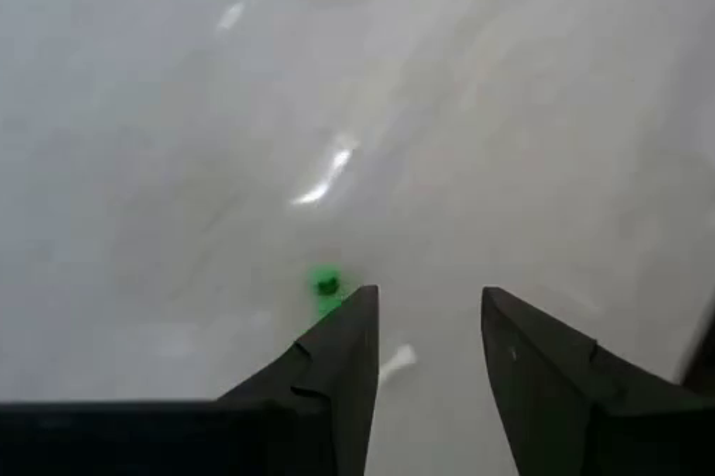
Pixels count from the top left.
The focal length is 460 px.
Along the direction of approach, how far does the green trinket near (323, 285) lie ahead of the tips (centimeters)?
6.9

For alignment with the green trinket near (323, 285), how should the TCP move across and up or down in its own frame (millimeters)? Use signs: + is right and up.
(-37, -30)

